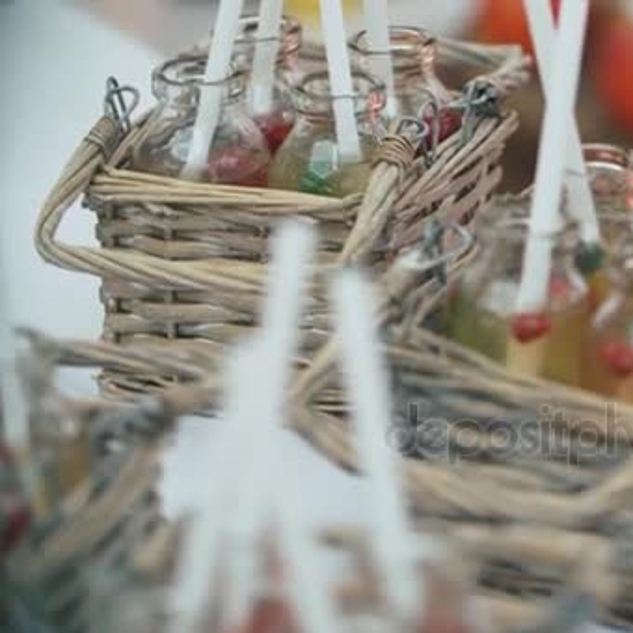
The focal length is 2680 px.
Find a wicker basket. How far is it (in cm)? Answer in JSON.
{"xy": [229, 228], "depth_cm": 133.7}
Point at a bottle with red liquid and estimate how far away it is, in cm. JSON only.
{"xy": [499, 295], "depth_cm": 119.7}
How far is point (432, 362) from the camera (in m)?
1.144
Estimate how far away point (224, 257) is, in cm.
134.6
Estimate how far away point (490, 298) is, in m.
1.197
